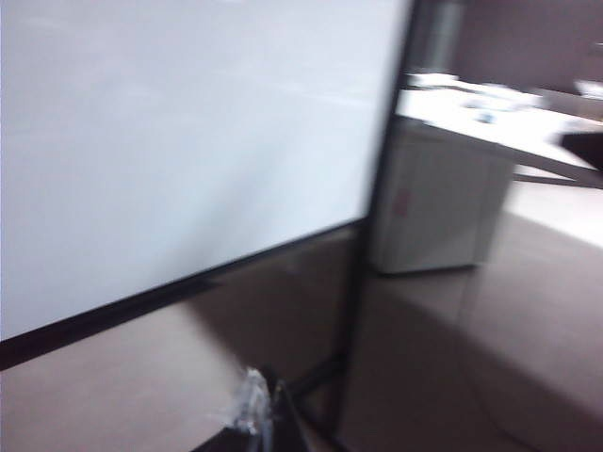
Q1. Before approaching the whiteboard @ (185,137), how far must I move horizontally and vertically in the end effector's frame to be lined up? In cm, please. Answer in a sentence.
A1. It's 12.9 cm to the left and 6.0 cm down.

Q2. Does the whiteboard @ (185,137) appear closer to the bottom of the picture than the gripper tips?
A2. No.

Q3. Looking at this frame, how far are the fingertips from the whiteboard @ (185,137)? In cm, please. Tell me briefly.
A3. 41.3 cm from the fingertips.

